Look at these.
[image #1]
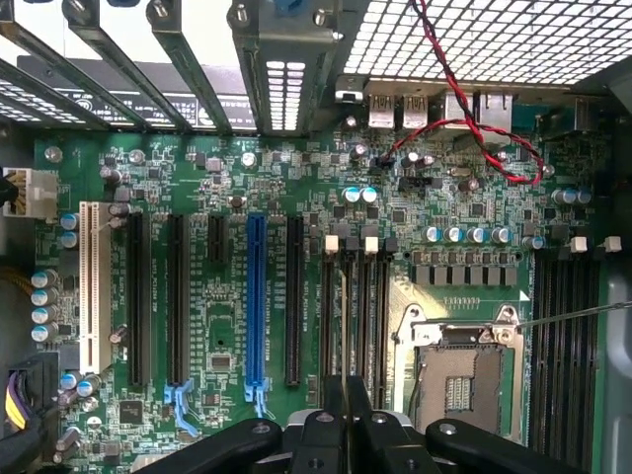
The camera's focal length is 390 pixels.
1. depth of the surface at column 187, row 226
Somewhere near 20.5 centimeters.
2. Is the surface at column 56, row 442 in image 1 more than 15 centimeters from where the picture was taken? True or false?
True.
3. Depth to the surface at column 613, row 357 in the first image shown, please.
Roughly 22.7 centimeters from the viewpoint.
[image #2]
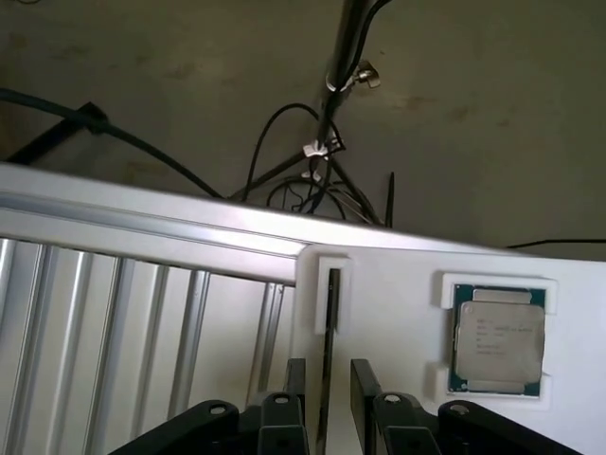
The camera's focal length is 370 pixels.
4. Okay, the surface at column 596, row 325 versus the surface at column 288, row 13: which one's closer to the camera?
Pretty sure it's the surface at column 596, row 325.
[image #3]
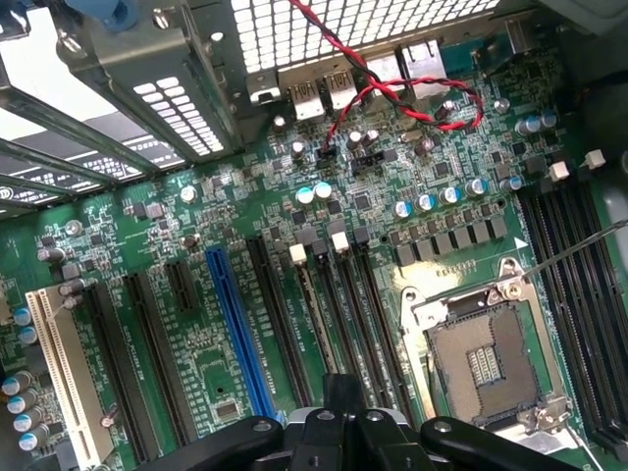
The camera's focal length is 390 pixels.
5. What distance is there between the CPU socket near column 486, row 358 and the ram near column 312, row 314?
Close to 9.6 centimeters.
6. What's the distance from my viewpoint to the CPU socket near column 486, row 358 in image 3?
It's roughly 20.4 centimeters from the lens.
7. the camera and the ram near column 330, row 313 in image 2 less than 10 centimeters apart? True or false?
False.
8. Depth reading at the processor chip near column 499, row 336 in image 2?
The depth is 17.8 centimeters.
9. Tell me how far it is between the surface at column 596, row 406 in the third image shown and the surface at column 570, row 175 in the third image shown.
approx 12.6 centimeters
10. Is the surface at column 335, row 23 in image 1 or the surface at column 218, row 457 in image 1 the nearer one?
Should be the surface at column 218, row 457 in image 1.
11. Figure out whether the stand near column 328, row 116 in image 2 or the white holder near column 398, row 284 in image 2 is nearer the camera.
The white holder.
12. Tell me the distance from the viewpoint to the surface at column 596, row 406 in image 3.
It's roughly 20.6 centimeters from the lens.
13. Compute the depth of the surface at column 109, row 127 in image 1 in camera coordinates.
The depth is 20.0 centimeters.
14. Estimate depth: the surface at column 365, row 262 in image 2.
Looks like 19.1 centimeters.
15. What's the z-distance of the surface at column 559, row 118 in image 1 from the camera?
20.9 centimeters, roughly.
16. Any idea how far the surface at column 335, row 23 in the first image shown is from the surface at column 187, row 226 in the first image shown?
Roughly 13.5 centimeters in a straight line.
